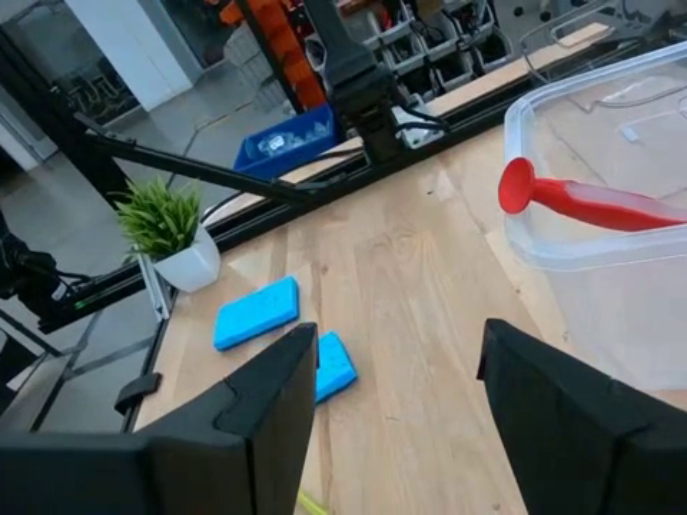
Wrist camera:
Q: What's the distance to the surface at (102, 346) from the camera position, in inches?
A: 98.0in
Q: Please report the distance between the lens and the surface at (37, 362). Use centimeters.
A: 255.6cm
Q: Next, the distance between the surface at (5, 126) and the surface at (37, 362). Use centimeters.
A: 392.4cm
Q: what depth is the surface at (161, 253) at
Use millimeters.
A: 618mm
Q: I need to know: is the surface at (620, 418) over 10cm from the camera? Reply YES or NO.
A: NO
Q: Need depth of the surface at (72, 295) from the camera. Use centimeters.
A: 77.6cm
